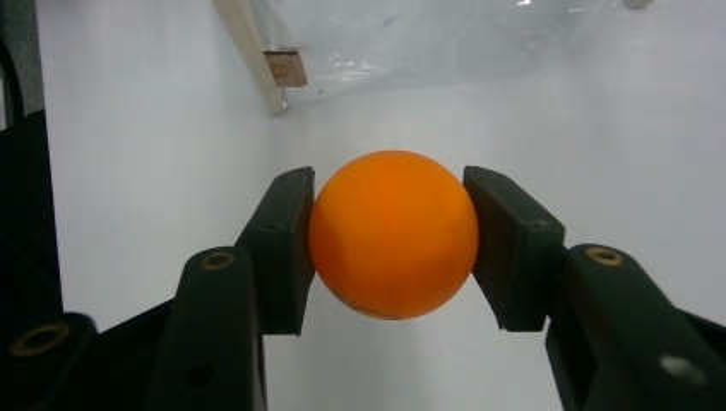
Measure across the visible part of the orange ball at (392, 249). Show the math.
True size ≈ 4.1 cm
Endpoints: (392, 151), (392, 317)
Apparent size = 317 - 151 = 166 px
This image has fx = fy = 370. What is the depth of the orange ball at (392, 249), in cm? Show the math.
Distance = focal length · true size / apparent size = 370 · 4.1 / 166 = 9.1 cm
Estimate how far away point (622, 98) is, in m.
0.214
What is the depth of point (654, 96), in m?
0.212
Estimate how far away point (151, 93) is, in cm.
25.2
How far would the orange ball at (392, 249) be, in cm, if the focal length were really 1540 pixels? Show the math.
Distance = focal length · true size / apparent size = 1540 · 4.1 / 166 = 38.0 cm
